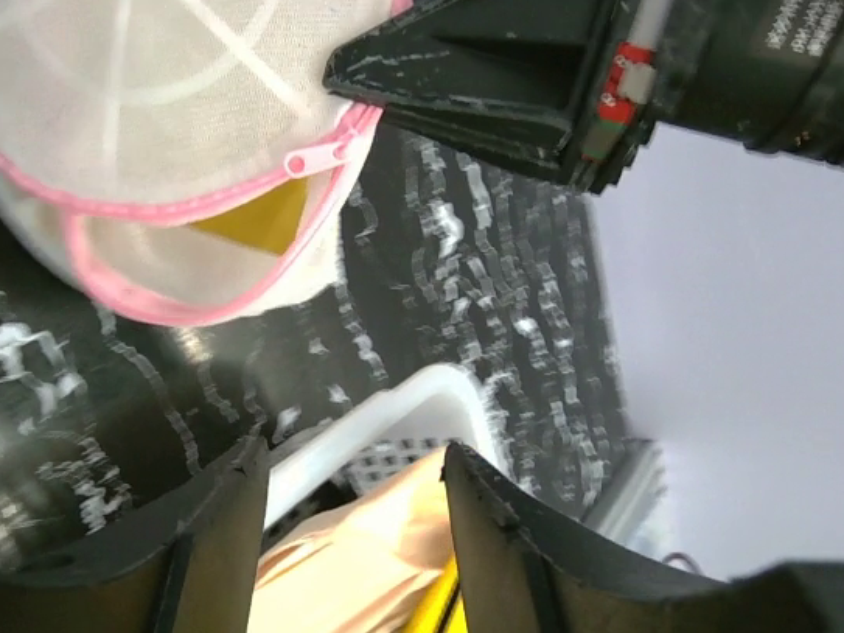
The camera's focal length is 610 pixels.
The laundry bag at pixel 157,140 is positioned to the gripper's left.
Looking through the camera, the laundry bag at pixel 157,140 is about 0.196 metres away.
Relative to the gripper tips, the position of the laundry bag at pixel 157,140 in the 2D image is higher.
